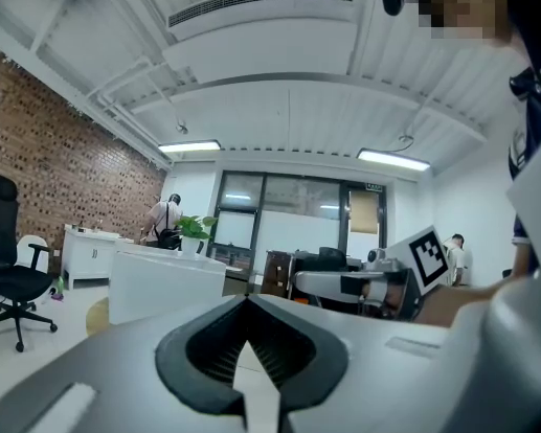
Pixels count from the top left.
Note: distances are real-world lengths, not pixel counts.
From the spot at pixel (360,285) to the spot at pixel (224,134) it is 303 centimetres.
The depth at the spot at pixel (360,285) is 15 centimetres.
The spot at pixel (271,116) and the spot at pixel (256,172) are 137 centimetres apart.
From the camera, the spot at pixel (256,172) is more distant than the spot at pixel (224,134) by 76 centimetres.
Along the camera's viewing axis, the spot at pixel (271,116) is 212 centimetres out.
